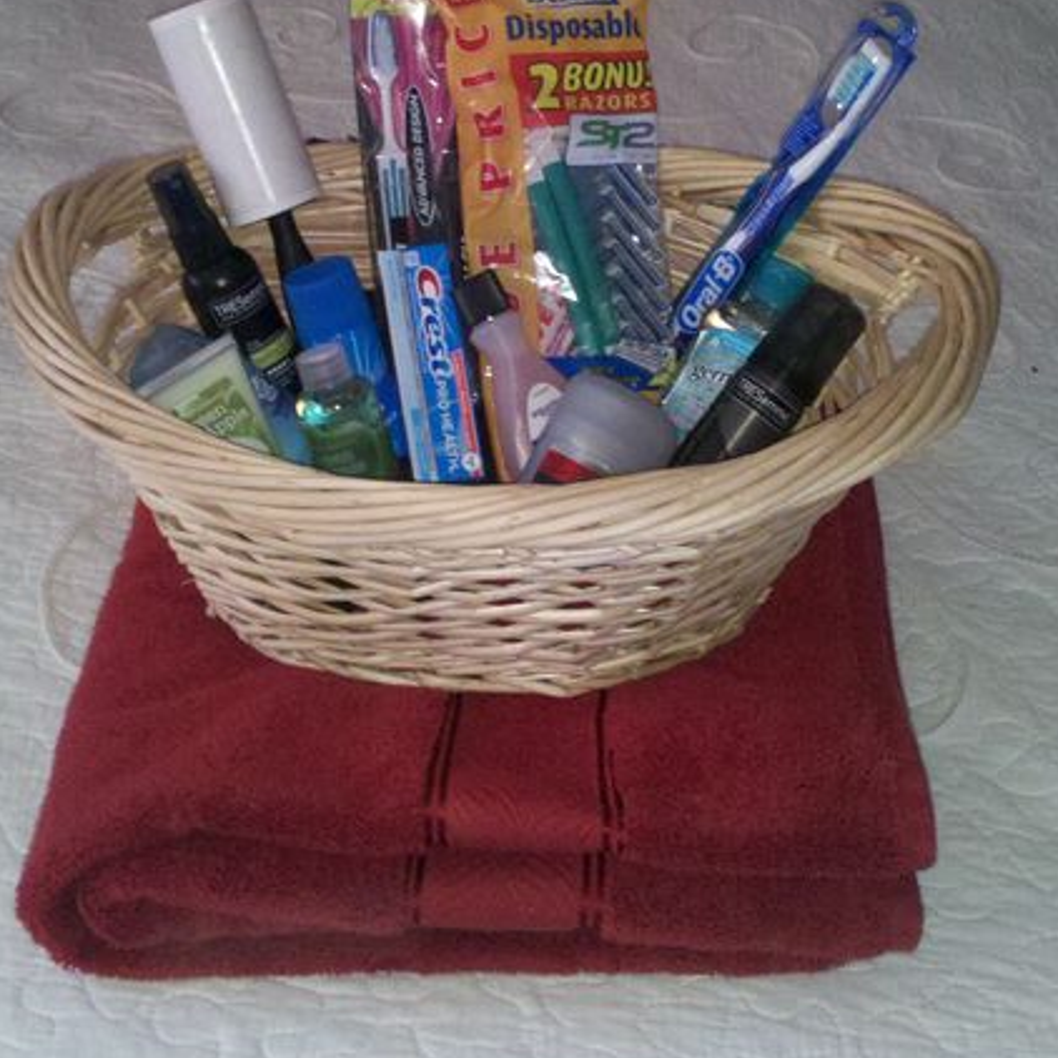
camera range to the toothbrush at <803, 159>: 1.4 m.
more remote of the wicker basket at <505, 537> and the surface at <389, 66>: The surface at <389, 66>.
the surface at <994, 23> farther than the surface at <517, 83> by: 0.7 m.
